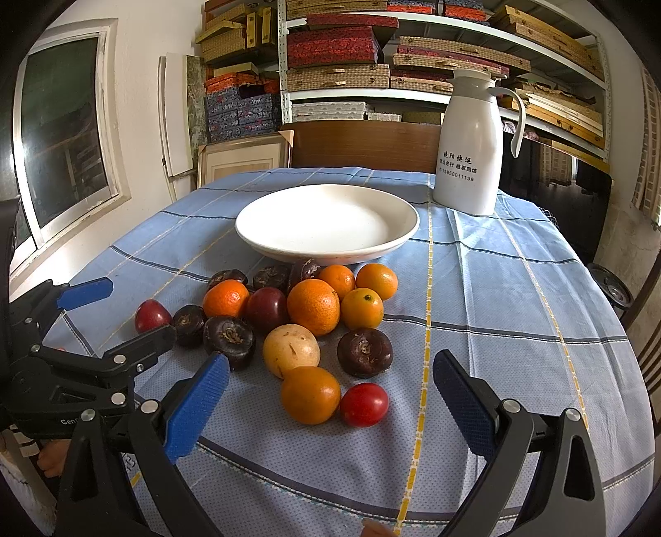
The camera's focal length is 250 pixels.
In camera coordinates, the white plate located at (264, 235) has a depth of 34.8 centimetres.
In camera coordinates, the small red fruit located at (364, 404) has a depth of 13.8 centimetres.
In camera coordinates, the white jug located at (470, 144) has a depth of 36.9 centimetres.
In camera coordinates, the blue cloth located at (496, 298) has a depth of 24.1 centimetres.
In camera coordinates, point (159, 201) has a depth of 120.7 centimetres.
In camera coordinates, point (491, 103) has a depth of 31.7 centimetres.
